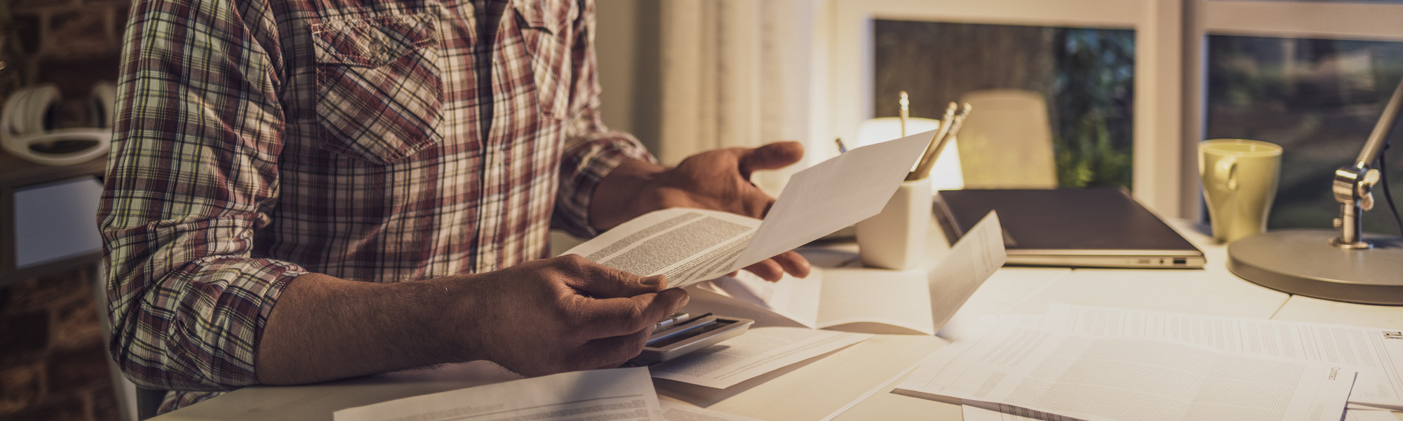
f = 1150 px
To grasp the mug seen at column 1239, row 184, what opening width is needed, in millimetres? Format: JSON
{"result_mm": 104}
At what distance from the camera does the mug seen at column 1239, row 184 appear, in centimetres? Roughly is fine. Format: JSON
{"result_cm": 119}
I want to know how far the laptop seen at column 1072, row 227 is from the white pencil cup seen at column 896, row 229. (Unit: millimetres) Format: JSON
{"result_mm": 223}
